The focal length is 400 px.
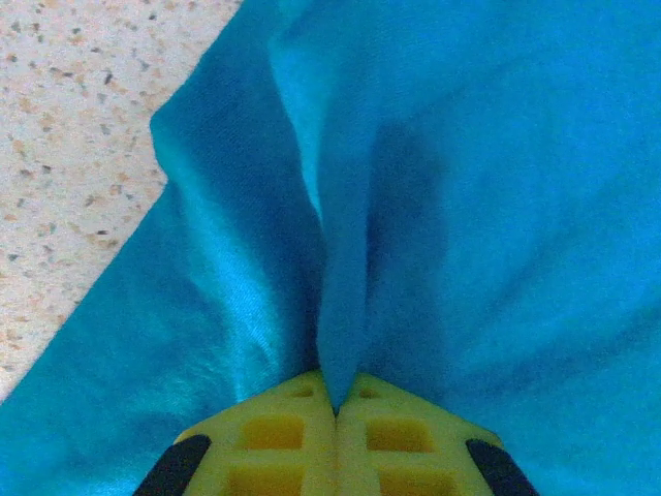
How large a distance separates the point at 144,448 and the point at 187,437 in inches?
1.85

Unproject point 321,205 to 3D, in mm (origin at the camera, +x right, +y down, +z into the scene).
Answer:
(-2, -10, 95)

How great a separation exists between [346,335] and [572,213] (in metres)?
0.061

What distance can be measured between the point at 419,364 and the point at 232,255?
0.051 metres

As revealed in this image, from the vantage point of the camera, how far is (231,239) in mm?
93

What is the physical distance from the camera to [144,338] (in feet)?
0.322

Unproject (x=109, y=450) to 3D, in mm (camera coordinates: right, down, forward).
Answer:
(-55, 51, 99)

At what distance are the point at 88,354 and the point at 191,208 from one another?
0.046 meters

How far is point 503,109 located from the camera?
93 millimetres

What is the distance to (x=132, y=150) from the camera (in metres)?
0.097

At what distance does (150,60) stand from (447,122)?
0.239ft

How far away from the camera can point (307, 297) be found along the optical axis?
96mm

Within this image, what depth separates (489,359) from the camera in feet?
0.312

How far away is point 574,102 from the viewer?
9.3cm

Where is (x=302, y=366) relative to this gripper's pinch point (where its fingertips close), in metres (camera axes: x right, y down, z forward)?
(-0.008, -0.006, 0.003)

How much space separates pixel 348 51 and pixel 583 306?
0.266 ft

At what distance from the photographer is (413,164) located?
9.5cm

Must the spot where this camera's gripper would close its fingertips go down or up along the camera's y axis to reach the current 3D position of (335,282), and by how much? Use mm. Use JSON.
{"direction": "up", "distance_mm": 26}

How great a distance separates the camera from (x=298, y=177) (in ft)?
0.316

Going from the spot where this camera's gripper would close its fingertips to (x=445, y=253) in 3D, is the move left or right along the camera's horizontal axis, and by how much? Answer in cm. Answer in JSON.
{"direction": "right", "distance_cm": 2.6}

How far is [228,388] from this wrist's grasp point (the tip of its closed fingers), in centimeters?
2.6

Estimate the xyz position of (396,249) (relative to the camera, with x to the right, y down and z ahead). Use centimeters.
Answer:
(1.6, 0.1, 9.6)
